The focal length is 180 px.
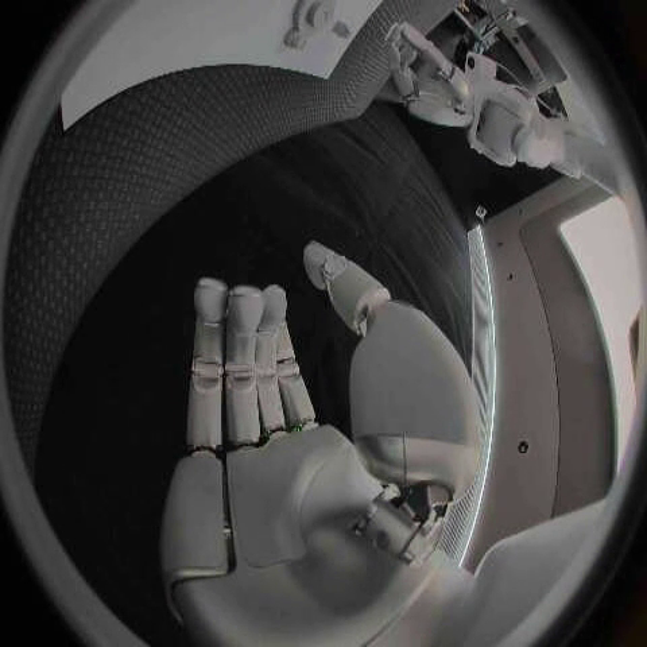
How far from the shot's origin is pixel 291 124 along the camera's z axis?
0.288 meters

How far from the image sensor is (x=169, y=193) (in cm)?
16.3

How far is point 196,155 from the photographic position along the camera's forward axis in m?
0.162
